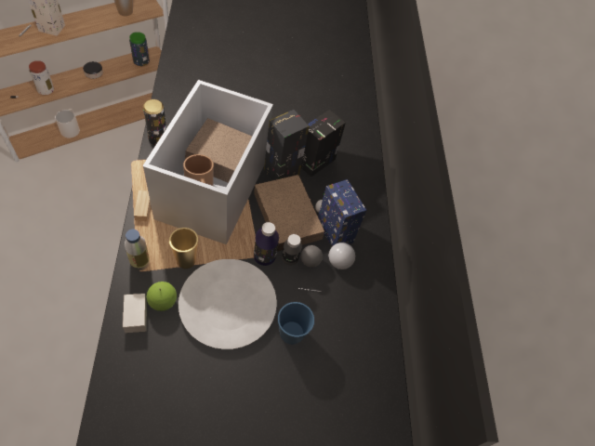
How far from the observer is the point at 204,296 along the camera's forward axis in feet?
4.11

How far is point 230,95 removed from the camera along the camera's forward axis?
1.33 meters

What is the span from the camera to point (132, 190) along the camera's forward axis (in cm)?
139.5

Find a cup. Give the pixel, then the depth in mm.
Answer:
[184,242], 1276 mm

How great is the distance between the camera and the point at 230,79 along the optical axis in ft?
5.44

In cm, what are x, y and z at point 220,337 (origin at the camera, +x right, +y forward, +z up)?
(-17.4, 119.7, -26.1)

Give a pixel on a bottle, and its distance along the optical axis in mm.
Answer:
[291, 250], 1273 mm

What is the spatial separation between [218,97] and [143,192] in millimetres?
313

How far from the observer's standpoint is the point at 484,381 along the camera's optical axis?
91.6cm

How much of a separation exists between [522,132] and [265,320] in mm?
2383

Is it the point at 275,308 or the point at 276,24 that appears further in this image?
the point at 276,24

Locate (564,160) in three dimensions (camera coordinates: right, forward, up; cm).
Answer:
(149.7, 295.4, 35.1)

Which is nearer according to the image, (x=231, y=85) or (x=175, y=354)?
(x=175, y=354)

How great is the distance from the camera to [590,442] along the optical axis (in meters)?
2.12

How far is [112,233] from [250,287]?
130.9 centimetres

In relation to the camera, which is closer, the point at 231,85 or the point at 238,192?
the point at 238,192

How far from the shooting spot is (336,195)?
4.165 ft

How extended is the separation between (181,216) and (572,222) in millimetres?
2218

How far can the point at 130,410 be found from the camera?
110.2cm
